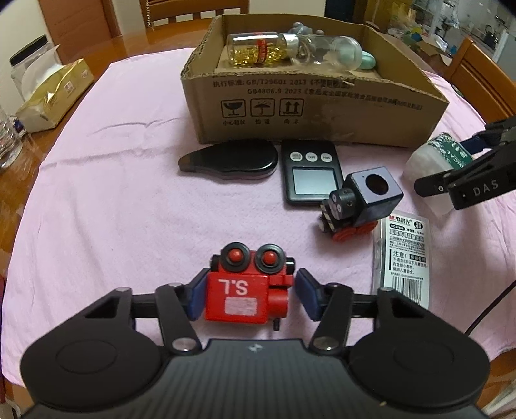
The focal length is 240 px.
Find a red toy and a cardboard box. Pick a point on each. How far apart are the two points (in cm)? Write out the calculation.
Red toy: at (248, 285), depth ≈ 12.7 cm
Cardboard box: at (389, 105), depth ≈ 17.2 cm
Offset across the image ≈ 18.4 cm
Depth offset = 17.2 − 12.7 = 4.5 cm
Straight-line distance = √(offset across the image² + depth offset²) = √(18.4² + 4.5²) = 18.9 cm
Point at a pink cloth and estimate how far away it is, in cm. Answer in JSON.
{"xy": [113, 216], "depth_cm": 18.4}
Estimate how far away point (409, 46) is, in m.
2.081
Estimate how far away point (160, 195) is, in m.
0.194
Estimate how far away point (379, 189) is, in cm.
14.4
